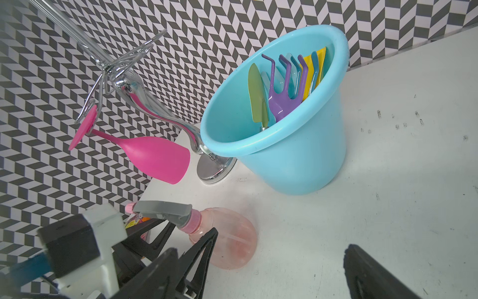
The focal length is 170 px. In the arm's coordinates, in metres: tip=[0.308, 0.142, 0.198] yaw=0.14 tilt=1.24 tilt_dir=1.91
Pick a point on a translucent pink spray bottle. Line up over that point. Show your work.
Translucent pink spray bottle: at (227, 241)
Going straight down, the gripper lands at: (329, 288)
Offset right in the picture ≈ -0.131 m
Offset up in the picture ≈ 0.059 m
Picture right, in the arm's axes = (cos(yaw), sin(yaw)) = (cos(0.14), sin(0.14)) = (0.990, 0.140)
Picture up, in the arm's axes = (-sin(yaw), cos(yaw)) = (-0.140, 0.990)
Move = offset right * picture right + offset up * picture up = -0.131 * (0.990, 0.140) + 0.059 * (-0.140, 0.990) = (-0.138, 0.040) m
New position = tip + move = (0.308, 0.142) + (-0.138, 0.040) = (0.170, 0.182) m
Length of the move = sqrt((-0.138)^2 + 0.040^2) = 0.144 m
Lined up before the move (within 0.02 m)? 0.144 >= 0.02, so no
